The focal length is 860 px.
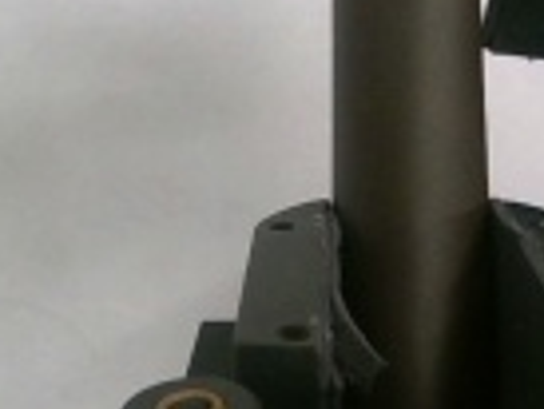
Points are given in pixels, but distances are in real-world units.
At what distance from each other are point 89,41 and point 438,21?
0.459 feet

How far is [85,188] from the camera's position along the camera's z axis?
19.1cm

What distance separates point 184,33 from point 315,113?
1.91 inches

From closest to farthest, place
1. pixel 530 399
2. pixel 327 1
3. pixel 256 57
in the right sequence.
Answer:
pixel 530 399 < pixel 256 57 < pixel 327 1

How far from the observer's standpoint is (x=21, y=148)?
0.18 m

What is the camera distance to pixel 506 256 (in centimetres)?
8.8

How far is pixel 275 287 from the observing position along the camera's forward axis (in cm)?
8.1

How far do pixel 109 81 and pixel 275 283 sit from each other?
143 millimetres

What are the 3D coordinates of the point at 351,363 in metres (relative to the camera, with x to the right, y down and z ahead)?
(0.008, 0.016, 0.088)

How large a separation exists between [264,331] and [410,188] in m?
0.03

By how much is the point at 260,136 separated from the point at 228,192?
2.8 centimetres

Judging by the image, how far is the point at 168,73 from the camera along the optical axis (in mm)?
230

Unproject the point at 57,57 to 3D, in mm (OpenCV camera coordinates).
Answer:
(-50, -34, 206)

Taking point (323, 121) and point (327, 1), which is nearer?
point (323, 121)

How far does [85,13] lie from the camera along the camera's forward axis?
220 millimetres

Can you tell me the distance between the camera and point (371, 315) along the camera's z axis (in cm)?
9.1

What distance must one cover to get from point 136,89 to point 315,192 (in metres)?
0.06

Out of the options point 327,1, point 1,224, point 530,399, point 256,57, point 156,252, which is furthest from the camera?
point 327,1

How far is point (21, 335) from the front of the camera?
0.16 m

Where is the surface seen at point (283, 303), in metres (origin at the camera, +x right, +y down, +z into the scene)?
(0.001, 0.009, 0.078)

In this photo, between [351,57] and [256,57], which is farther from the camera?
[256,57]

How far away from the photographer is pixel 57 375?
163 mm

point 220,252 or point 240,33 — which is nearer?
point 220,252
